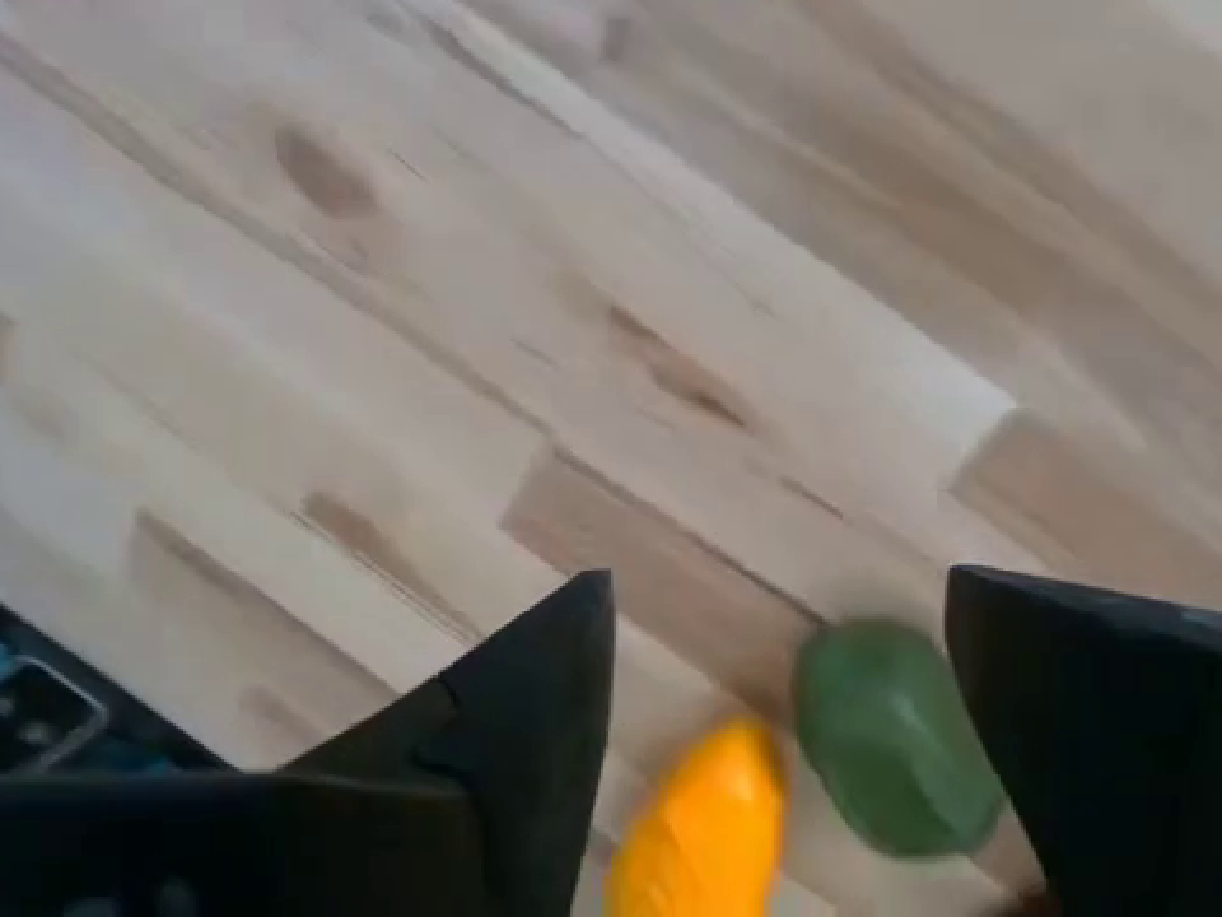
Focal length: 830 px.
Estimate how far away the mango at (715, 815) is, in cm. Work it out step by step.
Real span: about 4.5 cm
Edges: (635, 815), (785, 815)
Apparent span = 785 - 635 = 150 px
Depth = focal length * real span / apparent span = 830 * 4.5 / 150 = 24.9 cm
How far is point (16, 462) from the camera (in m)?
0.317
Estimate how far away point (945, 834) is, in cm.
22.0
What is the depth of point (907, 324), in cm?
22.0
